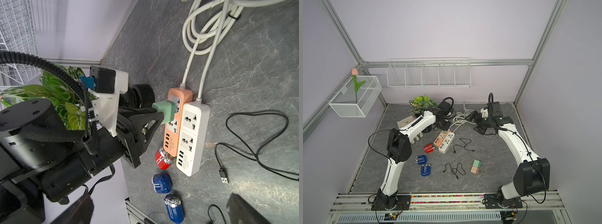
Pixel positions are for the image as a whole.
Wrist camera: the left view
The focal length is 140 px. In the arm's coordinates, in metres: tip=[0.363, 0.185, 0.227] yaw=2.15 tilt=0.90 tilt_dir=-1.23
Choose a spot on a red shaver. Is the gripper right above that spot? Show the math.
Red shaver: at (161, 159)
Spot straight below the gripper: (267, 130)
Error right in the image ≈ -0.221 m
Error up in the image ≈ -0.136 m
Image right, in the arm's axes = (cos(yaw), sin(yaw)) = (cos(2.15), sin(2.15)) = (-0.547, 0.837)
Image up, in the arm's axes = (-sin(yaw), cos(yaw)) = (-0.837, -0.547)
Move = error right * image right + error up * image up = -0.221 * (-0.547, 0.837) + (-0.136) * (-0.837, -0.547) = (0.235, -0.111) m
New position = tip + move = (0.363, 0.185) + (0.235, -0.111) = (0.598, 0.074) m
Length of the move = sqrt(0.235^2 + (-0.111)^2) = 0.260 m
Lined up (within 0.02 m)? 0.260 >= 0.02, so no
